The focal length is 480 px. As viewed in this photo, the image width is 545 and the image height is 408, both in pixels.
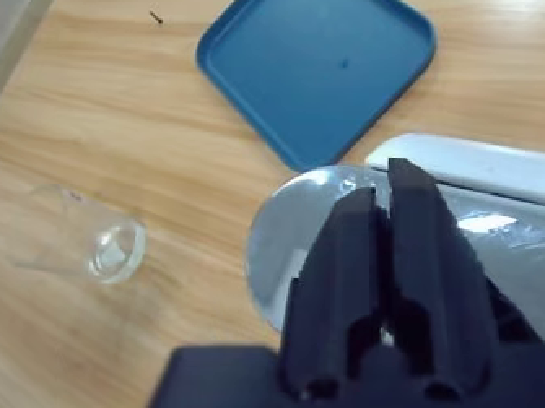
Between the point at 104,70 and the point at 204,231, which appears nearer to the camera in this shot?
the point at 204,231

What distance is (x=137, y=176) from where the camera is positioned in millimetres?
534

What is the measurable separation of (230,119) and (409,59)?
0.183 m

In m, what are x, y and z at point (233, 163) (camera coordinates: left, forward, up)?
(0.034, 0.466, 0.037)

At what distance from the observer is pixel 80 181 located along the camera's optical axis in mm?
583

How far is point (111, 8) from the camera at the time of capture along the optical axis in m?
0.687

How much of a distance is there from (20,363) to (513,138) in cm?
50.2

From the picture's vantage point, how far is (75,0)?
0.746 metres

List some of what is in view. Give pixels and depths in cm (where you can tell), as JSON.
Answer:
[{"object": "clear drinking glass", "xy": [95, 246]}, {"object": "tray", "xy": [318, 52], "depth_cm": 45.6}]

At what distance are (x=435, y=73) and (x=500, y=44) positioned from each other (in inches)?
2.14

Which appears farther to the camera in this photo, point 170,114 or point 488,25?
point 170,114

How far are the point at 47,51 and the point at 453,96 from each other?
57.9 centimetres

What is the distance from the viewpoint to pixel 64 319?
513 millimetres

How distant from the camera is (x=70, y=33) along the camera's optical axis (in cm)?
71.9

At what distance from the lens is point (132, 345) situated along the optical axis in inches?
17.75

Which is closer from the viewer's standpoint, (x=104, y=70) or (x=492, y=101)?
(x=492, y=101)

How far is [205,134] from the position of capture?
1.646 feet

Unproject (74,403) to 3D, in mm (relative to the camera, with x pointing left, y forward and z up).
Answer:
(171, 464, -177)
